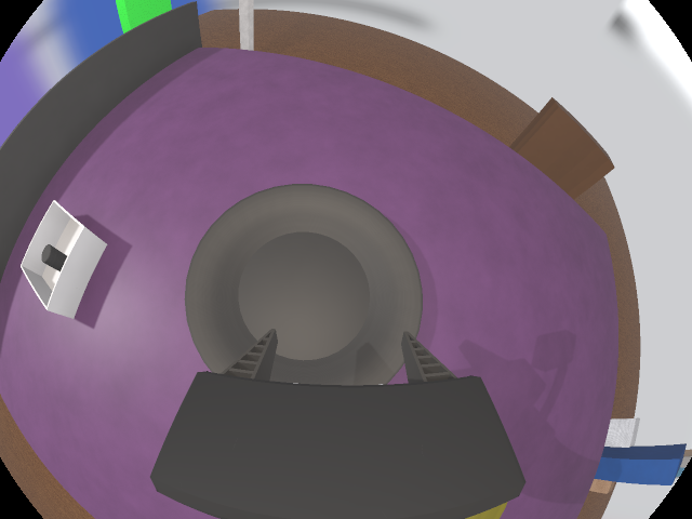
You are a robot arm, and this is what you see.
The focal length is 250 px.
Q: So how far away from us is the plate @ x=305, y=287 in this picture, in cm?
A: 22.6
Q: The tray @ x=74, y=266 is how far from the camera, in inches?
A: 5.9
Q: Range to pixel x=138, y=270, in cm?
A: 19.9
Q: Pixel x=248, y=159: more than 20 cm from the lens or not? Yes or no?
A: yes
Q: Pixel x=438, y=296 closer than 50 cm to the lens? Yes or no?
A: yes
